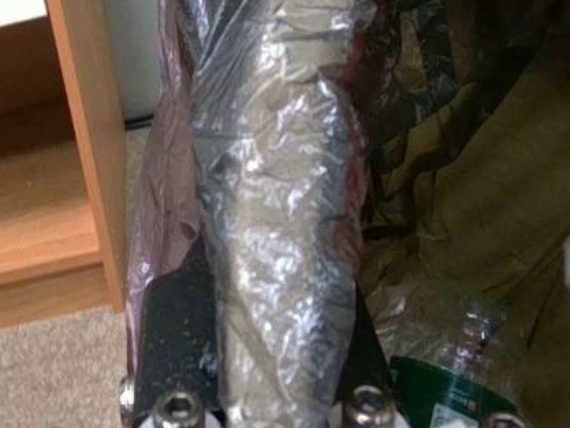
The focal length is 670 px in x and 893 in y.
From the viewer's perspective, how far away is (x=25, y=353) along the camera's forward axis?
684mm

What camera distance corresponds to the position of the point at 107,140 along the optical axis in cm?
72.2

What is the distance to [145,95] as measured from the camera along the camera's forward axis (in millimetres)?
938

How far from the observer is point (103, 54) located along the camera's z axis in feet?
2.530
